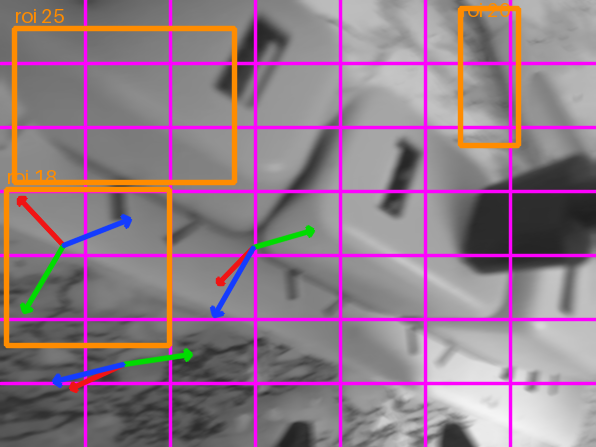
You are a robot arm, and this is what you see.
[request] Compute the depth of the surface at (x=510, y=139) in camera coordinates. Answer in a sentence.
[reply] I'd estimate 16 cm.
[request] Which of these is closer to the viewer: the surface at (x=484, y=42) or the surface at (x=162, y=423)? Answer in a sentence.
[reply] The surface at (x=162, y=423) is the nearer one.
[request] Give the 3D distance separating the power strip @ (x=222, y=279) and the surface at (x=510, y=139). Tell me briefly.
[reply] 16 cm or so.
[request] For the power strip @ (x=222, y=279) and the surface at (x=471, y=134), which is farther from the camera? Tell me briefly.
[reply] Looks like the surface at (x=471, y=134).
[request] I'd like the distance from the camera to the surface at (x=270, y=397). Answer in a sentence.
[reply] I'd estimate 11 cm.
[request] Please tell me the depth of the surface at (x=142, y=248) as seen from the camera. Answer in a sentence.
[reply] It's roughly 8 cm from the lens.
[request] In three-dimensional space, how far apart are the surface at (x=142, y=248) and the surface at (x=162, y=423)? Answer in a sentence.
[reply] They're about 5 cm apart.
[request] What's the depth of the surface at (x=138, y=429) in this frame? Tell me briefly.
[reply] 10 cm, roughly.
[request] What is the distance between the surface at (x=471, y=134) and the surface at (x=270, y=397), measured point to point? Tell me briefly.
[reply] Straight line: 14 cm.
